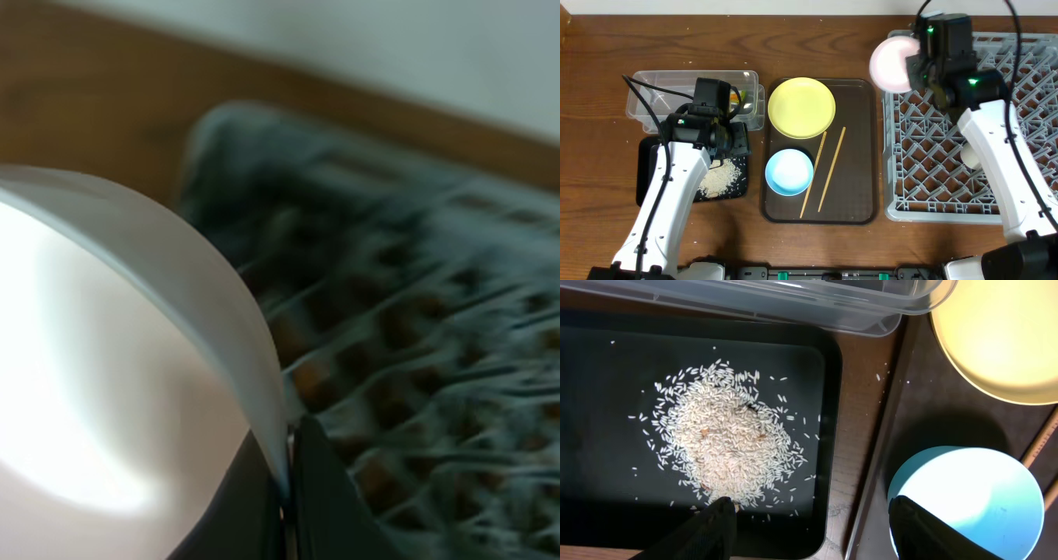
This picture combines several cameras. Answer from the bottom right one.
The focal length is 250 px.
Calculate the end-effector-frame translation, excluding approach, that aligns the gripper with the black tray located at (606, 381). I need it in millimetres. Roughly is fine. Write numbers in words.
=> left: one hundred eighty millimetres; up: six millimetres
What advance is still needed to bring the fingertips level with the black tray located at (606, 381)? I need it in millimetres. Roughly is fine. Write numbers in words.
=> one hundred forty-three millimetres
